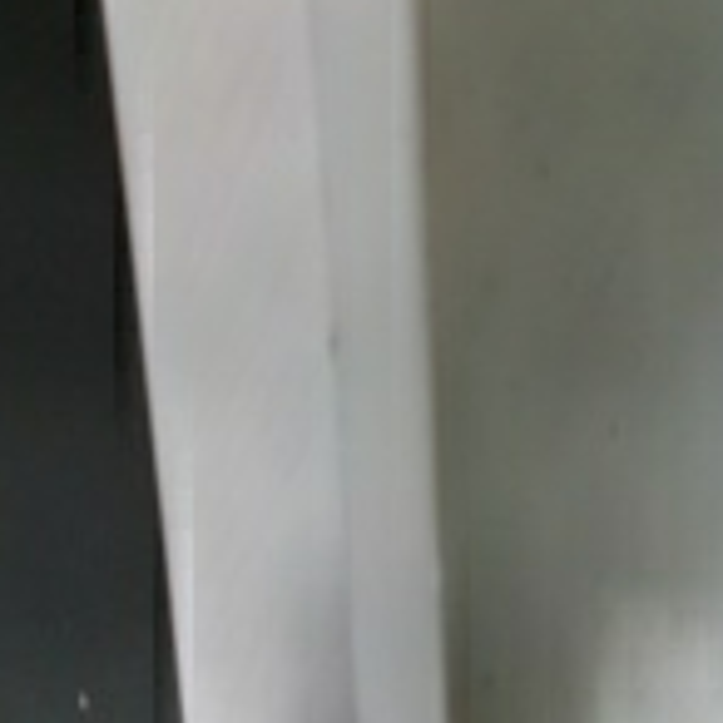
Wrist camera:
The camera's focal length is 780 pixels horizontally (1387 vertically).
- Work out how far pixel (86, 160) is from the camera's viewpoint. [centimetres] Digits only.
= 10.6
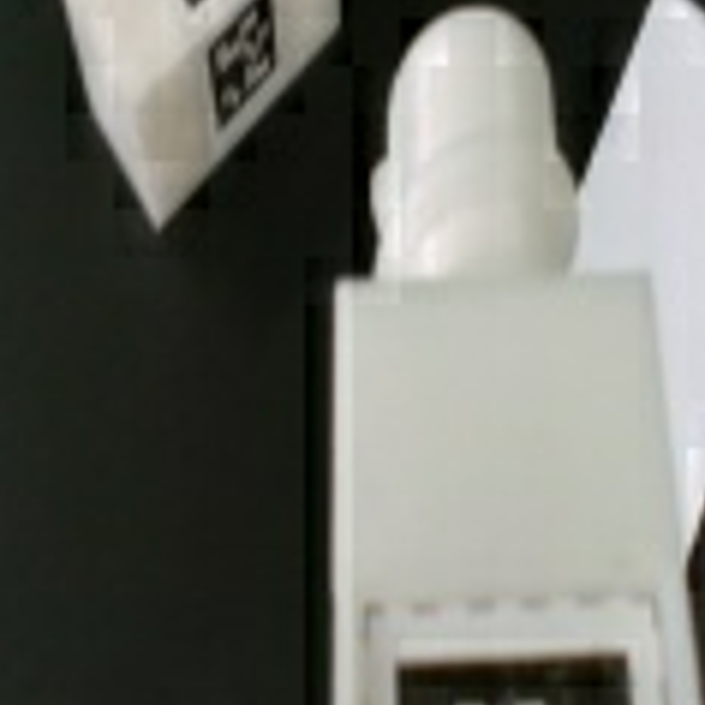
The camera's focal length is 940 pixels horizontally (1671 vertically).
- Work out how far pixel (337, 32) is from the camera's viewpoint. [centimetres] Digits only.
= 27.4
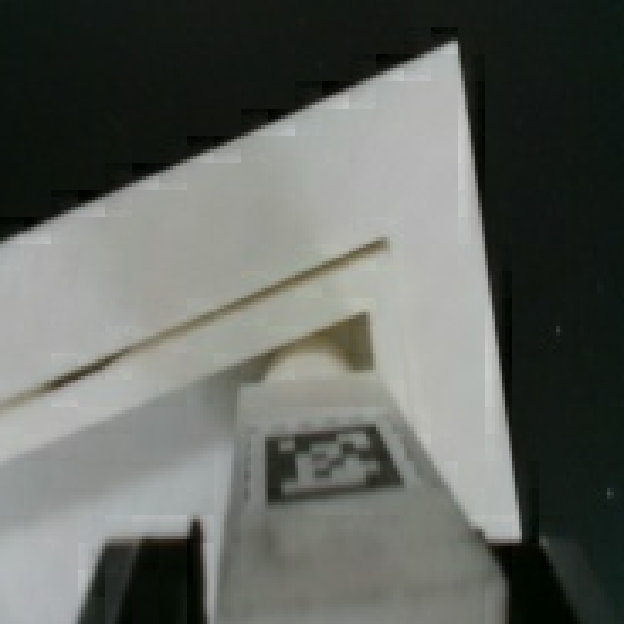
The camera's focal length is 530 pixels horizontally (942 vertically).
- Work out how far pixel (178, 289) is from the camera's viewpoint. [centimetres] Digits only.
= 12.4
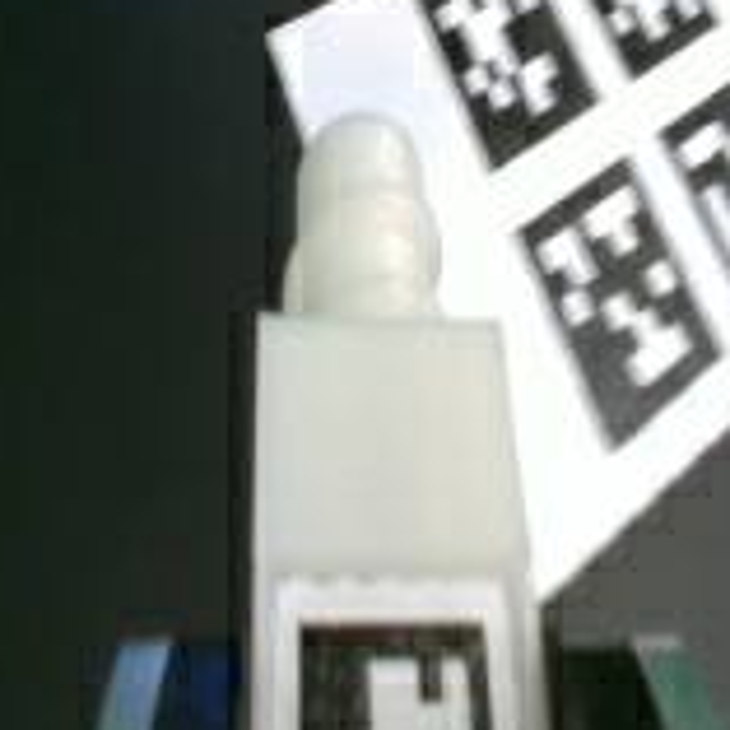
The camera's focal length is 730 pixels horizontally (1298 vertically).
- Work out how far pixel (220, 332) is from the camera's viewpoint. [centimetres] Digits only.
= 20.1
